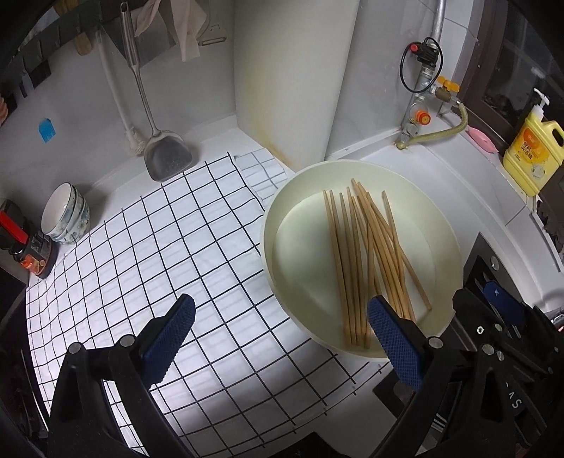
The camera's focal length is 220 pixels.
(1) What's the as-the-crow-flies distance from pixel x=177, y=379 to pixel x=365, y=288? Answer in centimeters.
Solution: 28.8 cm
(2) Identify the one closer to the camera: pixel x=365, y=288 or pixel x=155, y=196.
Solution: pixel x=365, y=288
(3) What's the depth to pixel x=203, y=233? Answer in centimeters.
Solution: 33.6 cm
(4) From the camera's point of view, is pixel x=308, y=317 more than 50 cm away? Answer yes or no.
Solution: no
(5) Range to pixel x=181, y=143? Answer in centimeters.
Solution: 36.9 cm
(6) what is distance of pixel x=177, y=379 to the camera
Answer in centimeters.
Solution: 22.0 cm
